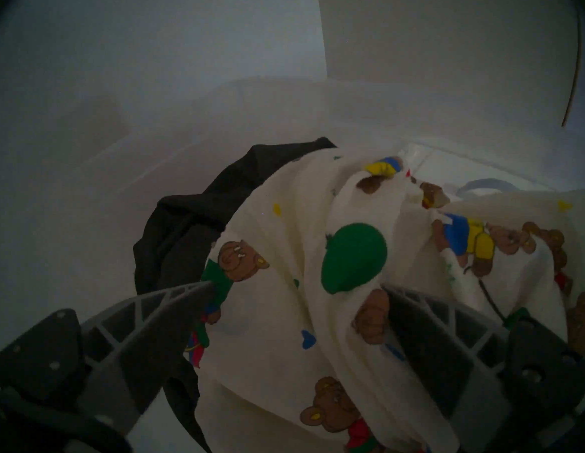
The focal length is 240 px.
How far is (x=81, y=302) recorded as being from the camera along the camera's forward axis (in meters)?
0.373

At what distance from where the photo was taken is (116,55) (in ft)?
0.888

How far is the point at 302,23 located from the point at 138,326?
24.49 inches

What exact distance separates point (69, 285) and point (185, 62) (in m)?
0.413

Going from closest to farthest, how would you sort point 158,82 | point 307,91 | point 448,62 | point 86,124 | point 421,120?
point 86,124 → point 158,82 → point 448,62 → point 421,120 → point 307,91

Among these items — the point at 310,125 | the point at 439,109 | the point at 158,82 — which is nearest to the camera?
the point at 158,82

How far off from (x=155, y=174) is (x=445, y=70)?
22.33 inches

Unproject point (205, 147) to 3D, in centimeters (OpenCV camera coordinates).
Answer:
(-16.0, -14.6, 43.7)

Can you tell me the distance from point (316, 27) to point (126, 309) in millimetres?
655

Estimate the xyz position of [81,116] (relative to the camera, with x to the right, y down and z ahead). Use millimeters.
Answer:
(-286, -147, 274)

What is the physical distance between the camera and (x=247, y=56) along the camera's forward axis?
16.43 inches

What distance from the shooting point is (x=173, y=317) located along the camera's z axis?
8.4cm

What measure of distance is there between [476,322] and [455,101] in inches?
21.02

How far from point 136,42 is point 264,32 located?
0.243 meters

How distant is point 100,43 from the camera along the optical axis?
0.247 m

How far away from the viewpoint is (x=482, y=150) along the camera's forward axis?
451mm

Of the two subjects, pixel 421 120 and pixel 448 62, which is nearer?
pixel 448 62

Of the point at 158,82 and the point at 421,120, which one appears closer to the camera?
the point at 158,82

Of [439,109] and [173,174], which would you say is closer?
[173,174]

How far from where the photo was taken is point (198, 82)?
37.6 centimetres

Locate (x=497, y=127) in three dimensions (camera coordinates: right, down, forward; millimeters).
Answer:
(399, -191, 403)

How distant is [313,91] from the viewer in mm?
581

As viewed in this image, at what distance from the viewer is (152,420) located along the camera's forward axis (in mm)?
246
